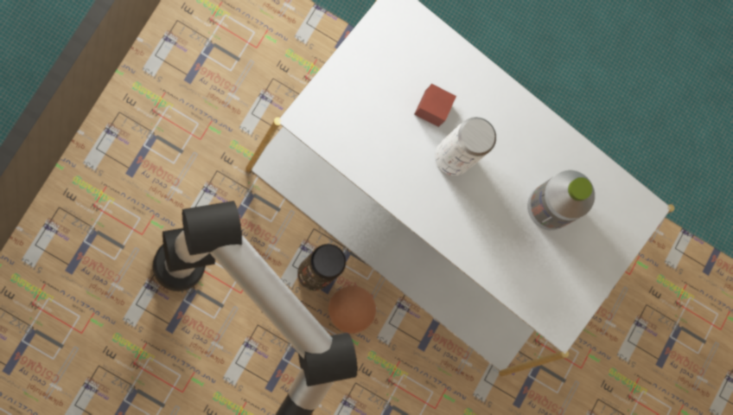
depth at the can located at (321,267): 237 centimeters.
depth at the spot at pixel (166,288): 245 centimeters.
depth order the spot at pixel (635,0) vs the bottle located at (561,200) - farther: The spot at pixel (635,0).
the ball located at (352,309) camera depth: 243 centimeters.
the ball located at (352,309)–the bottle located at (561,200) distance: 43 centimeters.
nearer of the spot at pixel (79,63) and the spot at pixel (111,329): The spot at pixel (79,63).
